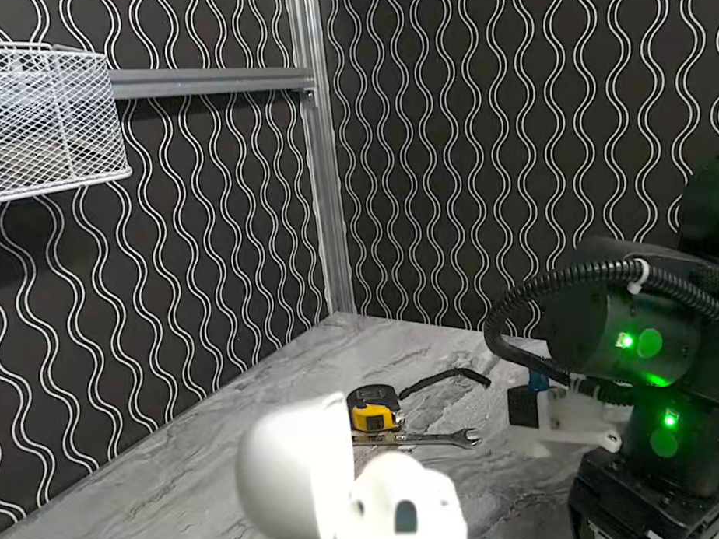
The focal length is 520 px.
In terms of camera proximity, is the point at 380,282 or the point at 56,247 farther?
the point at 380,282

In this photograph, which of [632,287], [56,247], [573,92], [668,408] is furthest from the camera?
[573,92]

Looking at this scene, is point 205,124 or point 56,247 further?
point 205,124

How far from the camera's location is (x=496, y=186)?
0.807 meters

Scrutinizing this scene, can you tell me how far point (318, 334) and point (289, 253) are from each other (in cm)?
14.7

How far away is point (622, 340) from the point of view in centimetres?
25.5

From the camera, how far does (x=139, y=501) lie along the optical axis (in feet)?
1.876

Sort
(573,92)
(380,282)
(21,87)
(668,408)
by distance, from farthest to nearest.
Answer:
(380,282) > (573,92) > (21,87) > (668,408)

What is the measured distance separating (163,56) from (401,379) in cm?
52.1

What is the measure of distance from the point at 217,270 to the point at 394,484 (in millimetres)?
781

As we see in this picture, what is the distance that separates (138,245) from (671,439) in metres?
0.652

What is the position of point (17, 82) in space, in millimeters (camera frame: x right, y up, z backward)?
(-275, 142, -459)

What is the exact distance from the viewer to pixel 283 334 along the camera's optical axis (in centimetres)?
95.1

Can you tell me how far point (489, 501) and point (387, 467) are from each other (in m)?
0.462

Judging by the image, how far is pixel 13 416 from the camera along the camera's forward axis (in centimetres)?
60.3

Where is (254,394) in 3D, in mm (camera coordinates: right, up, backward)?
(-145, -167, -757)

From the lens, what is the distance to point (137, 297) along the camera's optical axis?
2.372 ft

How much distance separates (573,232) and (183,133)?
58.0 cm

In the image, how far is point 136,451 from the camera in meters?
0.662

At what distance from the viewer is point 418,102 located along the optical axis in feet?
2.797

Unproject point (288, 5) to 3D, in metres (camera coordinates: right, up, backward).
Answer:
(-0.117, 0.421, -0.919)

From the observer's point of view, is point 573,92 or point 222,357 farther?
point 222,357

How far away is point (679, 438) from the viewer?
0.932ft
